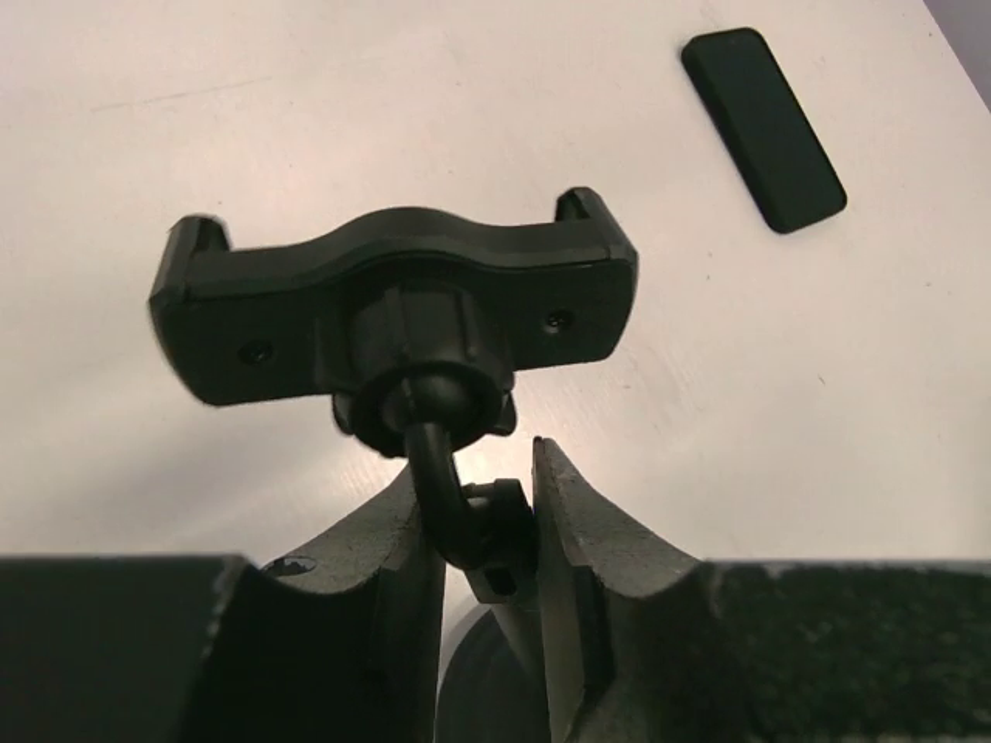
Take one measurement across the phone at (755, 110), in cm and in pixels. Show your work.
Actual size ≈ 15.0 cm
Endpoints: (714, 32), (813, 221)
Apparent size = √((813 − 714)² + (221 − 32)²) = 213 px
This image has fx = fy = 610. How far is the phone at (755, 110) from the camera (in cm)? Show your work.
Distance = focal length × actual size ÷ apparent size = 610 × 15.0 ÷ 213 = 43.0 cm
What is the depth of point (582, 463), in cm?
30.8
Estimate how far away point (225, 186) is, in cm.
27.9
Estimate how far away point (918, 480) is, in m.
0.393
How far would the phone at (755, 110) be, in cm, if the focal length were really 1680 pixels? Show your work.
Distance = focal length × actual size ÷ apparent size = 1680 × 15.0 ÷ 213 = 118.3 cm
